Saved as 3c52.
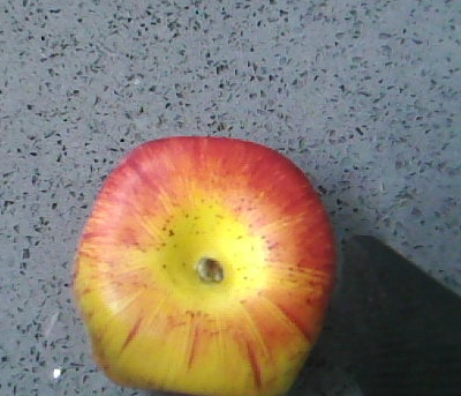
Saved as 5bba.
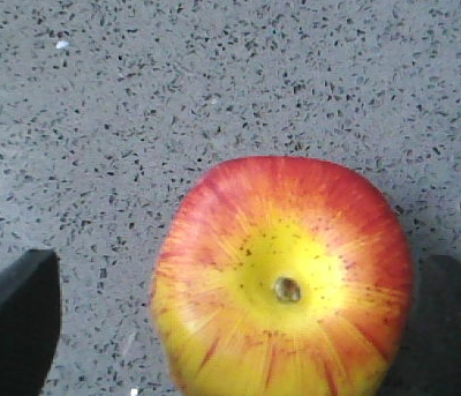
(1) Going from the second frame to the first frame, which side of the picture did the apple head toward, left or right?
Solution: Left
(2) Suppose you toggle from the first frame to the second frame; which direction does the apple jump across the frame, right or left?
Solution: Right
